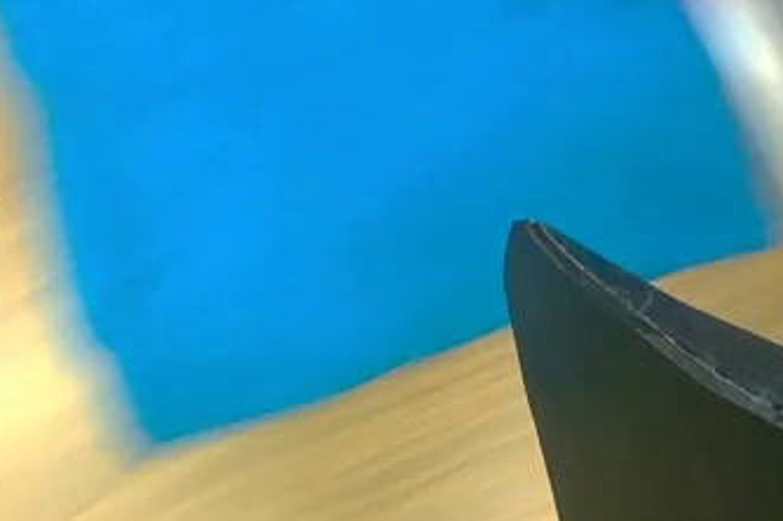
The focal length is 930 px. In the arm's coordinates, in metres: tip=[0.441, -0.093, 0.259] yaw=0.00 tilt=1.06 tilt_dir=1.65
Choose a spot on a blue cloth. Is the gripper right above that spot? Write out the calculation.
Blue cloth: pixel (345, 34)
Where the gripper would land: (328, 274)
Error right in the image ~ 0.008 m
Error up in the image ~ 0.084 m
Image right, in the arm's axes = (cos(yaw), sin(yaw)) = (cos(0.00), sin(0.00)) = (1.000, 0.000)
Image up, in the arm's axes = (-sin(yaw), cos(yaw)) = (0.000, 1.000)
Move = error right * image right + error up * image up = 0.008 * (1.000, 0.000) + 0.084 * (0.000, 1.000) = (0.008, 0.084) m
Goal = tip + move = (0.441, -0.093) + (0.008, 0.084) = (0.449, -0.009) m
Distance to move = sqrt(0.008**2 + 0.084**2) = 0.084 m
Lined up (within 0.02 m)? 0.084 >= 0.02, so no
